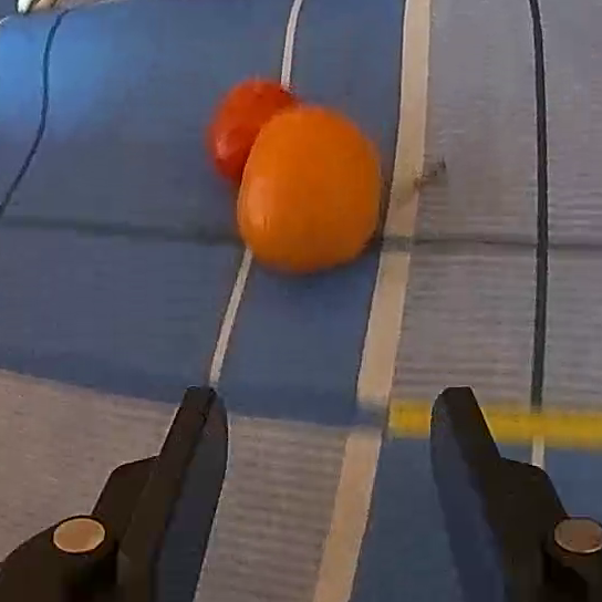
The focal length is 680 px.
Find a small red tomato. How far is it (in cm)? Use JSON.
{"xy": [234, 133], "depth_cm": 18.3}
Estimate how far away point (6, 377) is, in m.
0.172
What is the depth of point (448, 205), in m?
0.173
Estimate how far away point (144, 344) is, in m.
0.170
